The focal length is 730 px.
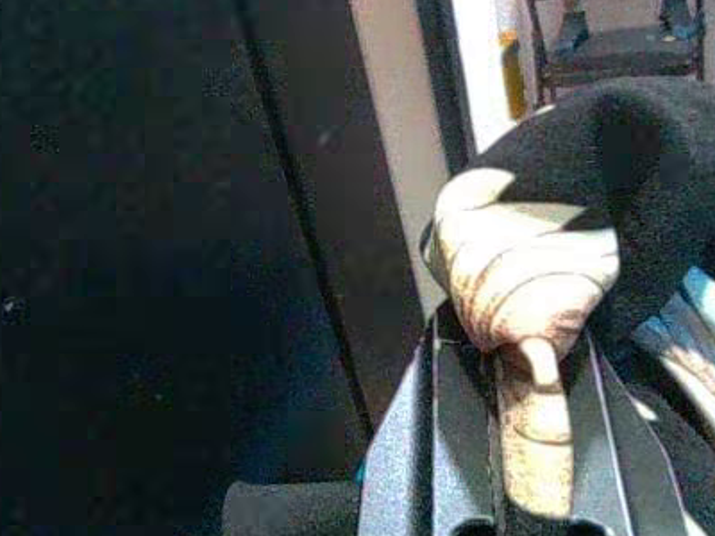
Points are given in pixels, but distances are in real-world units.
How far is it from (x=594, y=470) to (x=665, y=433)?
0.75 inches

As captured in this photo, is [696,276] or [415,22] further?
[415,22]

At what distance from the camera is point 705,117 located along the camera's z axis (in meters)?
0.087

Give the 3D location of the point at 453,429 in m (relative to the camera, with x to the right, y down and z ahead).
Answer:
(0.010, 0.016, 0.076)

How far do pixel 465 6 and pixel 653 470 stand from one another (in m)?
1.062

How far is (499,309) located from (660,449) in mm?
21

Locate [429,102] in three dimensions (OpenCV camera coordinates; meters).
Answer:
(0.102, -0.235, 1.016)

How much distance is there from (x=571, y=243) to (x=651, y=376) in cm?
3.2

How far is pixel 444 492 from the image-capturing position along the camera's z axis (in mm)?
70

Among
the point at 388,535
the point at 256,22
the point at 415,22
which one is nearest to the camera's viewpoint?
the point at 388,535

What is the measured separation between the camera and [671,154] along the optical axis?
0.085m

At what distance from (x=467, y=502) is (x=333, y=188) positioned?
0.308m

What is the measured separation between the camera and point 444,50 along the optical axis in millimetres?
996

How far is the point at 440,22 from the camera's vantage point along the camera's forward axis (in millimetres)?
978

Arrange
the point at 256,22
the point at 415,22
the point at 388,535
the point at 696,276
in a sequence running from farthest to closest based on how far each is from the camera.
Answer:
the point at 415,22 → the point at 256,22 → the point at 696,276 → the point at 388,535

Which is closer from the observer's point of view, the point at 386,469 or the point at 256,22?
the point at 386,469

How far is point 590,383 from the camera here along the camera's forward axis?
78mm

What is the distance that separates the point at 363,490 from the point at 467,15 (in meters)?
1.068

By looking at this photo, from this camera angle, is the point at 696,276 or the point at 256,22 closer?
the point at 696,276

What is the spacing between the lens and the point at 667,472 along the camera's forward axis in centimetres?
7.0

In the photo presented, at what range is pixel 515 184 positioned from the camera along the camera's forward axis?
91 millimetres

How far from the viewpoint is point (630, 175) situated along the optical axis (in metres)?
0.088

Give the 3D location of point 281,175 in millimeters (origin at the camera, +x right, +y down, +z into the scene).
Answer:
(-34, -42, 332)
